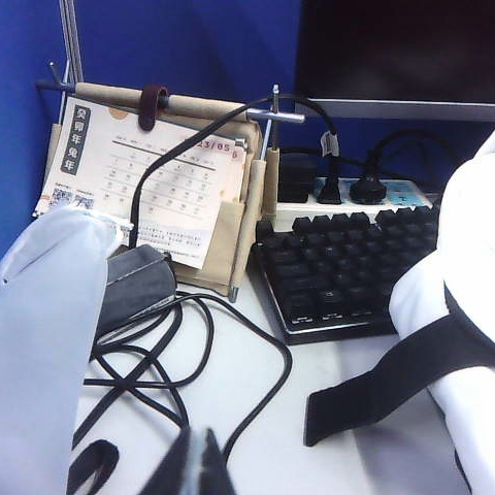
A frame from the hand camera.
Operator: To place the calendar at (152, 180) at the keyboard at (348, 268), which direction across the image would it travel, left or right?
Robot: right
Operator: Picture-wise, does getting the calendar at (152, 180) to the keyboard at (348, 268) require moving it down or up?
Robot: down
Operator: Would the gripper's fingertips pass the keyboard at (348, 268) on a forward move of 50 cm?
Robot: Yes.
